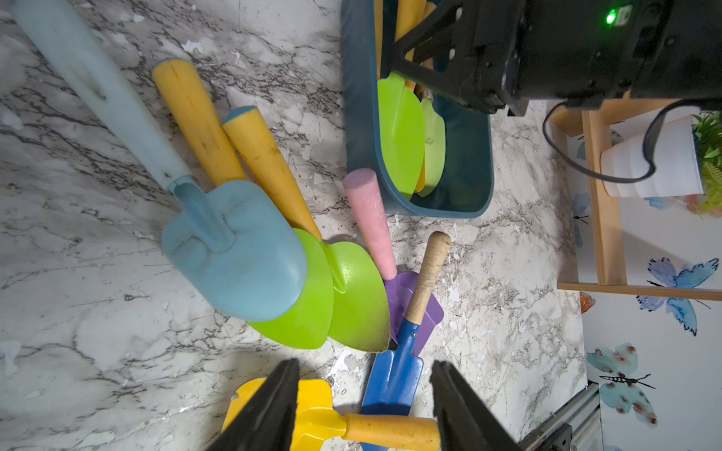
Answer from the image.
Is the shortest distance from the purple shovel at 359,182 to the gripper's pointing ray greater than 0.64 in? (yes/no) -> Yes.
Which is closer to the robot gripper's fingertips: the yellow plastic toy shovel at 389,431, or the blue shovel at 229,241? -> The blue shovel.
After the gripper moves 3.3 in in its pointing direction, are the fingertips beyond the point level with the purple shovel at 359,182? (yes/no) -> No.
